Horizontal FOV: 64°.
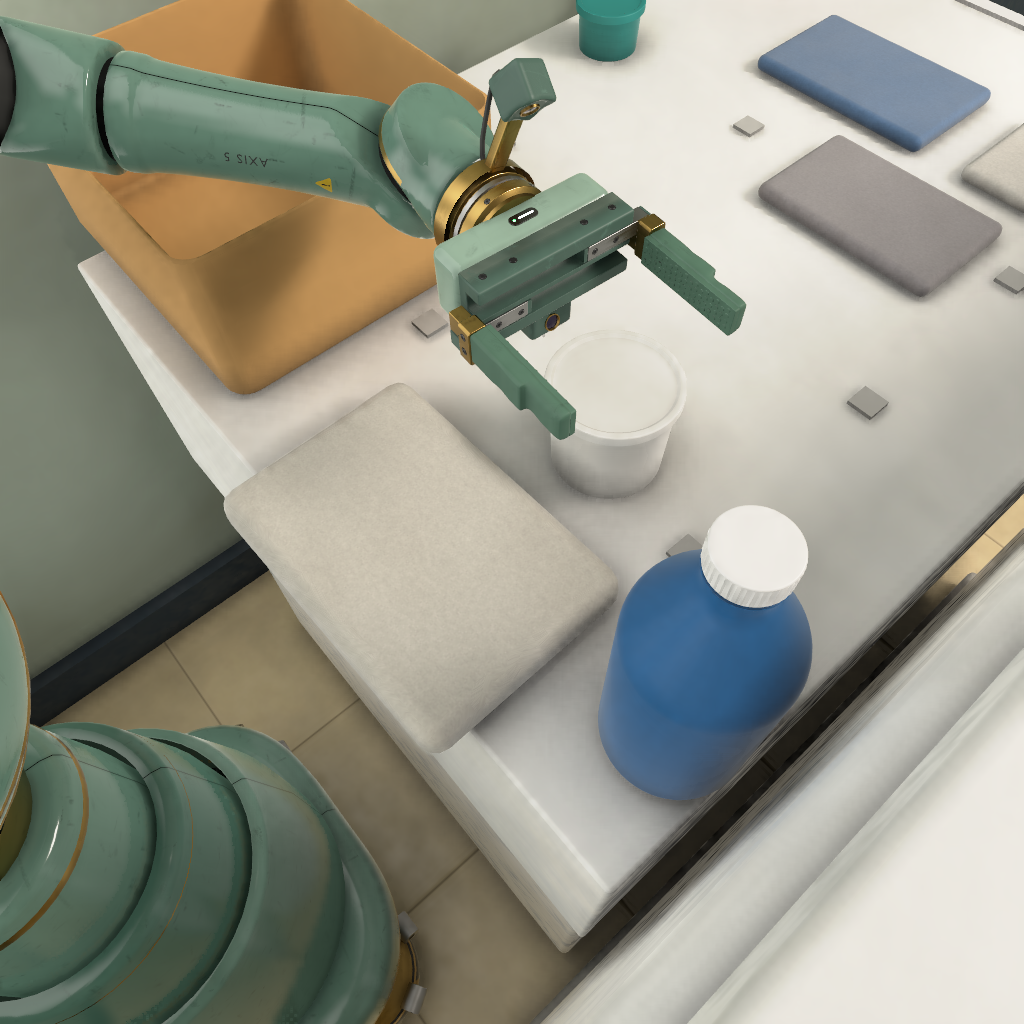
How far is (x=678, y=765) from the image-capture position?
1.506 ft

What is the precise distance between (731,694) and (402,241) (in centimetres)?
49.7

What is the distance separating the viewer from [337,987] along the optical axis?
0.994 meters

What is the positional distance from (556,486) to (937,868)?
446mm

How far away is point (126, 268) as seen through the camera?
767 millimetres

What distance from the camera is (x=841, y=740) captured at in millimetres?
447

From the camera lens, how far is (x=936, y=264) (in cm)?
75.9

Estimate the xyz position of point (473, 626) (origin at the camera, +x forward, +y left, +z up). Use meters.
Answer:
(0.555, 0.026, -0.077)

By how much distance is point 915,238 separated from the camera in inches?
30.61

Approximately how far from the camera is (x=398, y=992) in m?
1.099

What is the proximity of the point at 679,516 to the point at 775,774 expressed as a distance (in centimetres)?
83.9

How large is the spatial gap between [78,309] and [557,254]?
77.7 centimetres

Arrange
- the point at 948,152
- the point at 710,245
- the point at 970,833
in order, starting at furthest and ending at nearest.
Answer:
the point at 948,152, the point at 710,245, the point at 970,833

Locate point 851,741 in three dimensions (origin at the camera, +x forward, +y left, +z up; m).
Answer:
(0.351, -0.145, -0.098)

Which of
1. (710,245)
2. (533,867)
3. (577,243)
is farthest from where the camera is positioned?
(710,245)

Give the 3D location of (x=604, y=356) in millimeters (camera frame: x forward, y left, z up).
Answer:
(615, -69, 116)

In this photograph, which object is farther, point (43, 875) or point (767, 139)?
point (767, 139)

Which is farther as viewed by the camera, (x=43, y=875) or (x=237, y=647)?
(x=237, y=647)

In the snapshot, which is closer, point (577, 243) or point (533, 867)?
point (577, 243)

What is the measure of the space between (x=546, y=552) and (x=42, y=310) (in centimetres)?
74.2

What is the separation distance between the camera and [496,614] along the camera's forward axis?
0.559m

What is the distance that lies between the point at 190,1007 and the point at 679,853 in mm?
795

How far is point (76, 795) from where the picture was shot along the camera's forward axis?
0.606 meters
